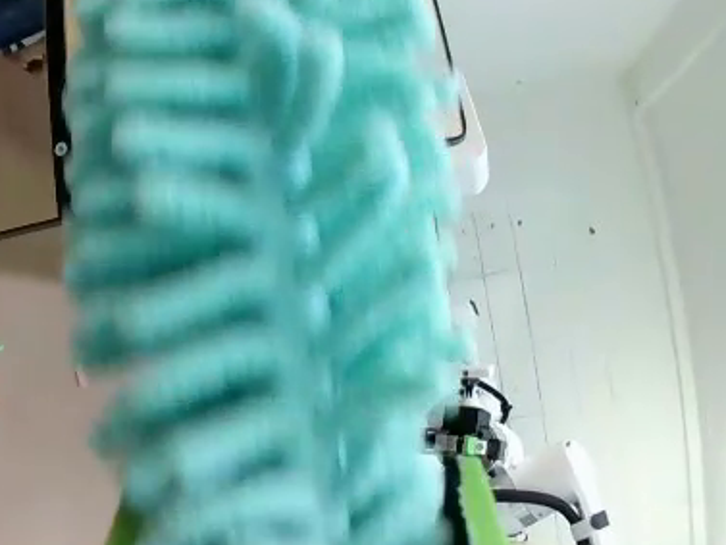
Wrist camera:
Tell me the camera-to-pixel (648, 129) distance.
342 centimeters
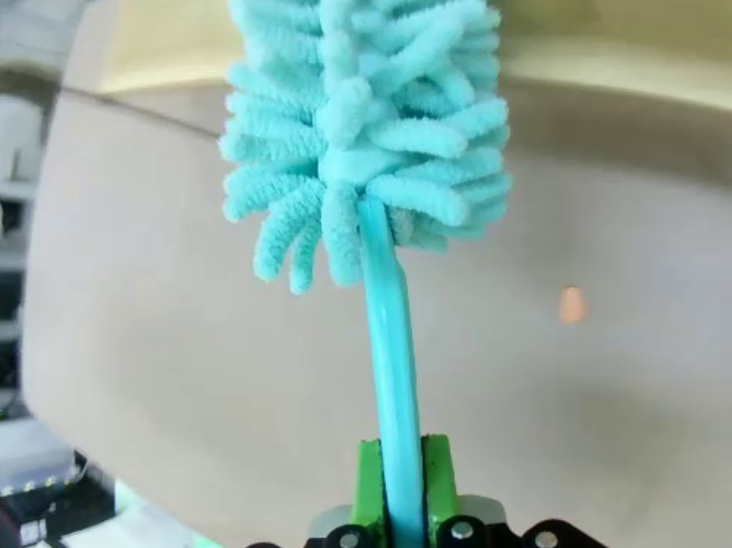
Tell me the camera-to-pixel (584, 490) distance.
30 centimeters
